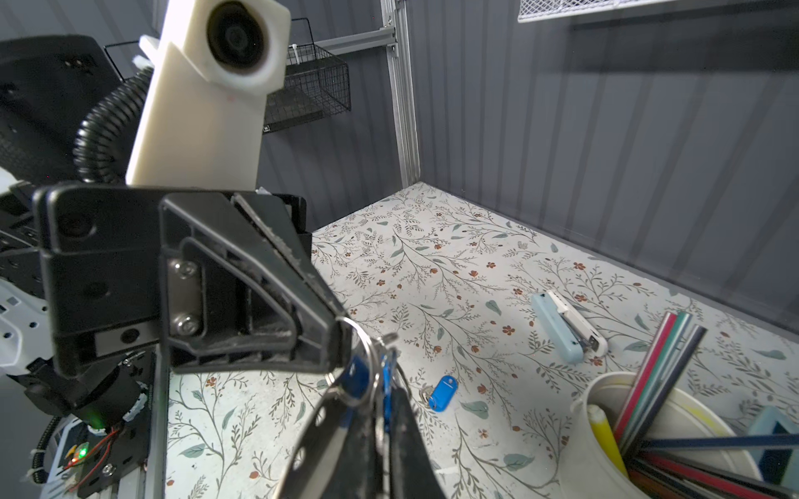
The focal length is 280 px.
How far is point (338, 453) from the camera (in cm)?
6.9
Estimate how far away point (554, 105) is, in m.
0.50
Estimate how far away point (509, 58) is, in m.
0.54
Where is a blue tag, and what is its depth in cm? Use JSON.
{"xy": [442, 396], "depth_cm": 35.7}
